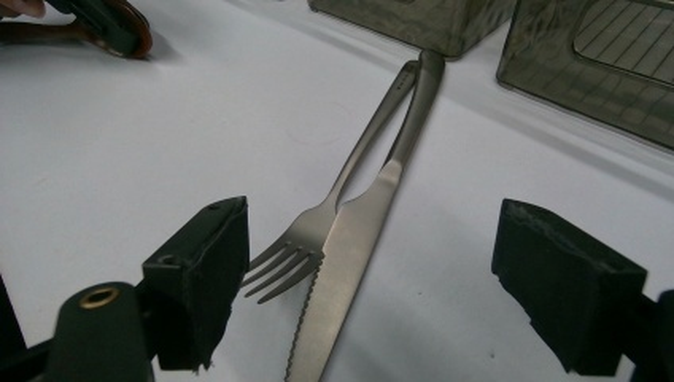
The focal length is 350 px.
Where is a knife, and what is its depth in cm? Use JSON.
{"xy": [363, 210], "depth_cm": 16.3}
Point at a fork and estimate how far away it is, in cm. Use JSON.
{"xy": [296, 250], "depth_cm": 15.3}
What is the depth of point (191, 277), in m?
0.062
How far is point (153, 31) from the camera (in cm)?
30.2
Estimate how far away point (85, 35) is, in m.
0.283
